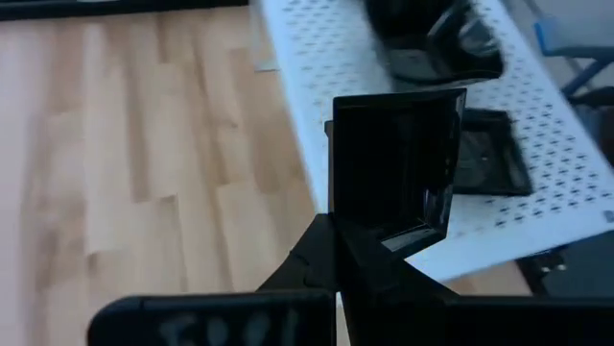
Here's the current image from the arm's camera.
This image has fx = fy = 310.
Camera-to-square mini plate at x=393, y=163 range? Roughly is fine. 5 inches.
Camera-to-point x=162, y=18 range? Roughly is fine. 17 inches.
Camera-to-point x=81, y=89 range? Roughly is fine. 15 inches.
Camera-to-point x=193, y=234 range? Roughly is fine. 13 inches.
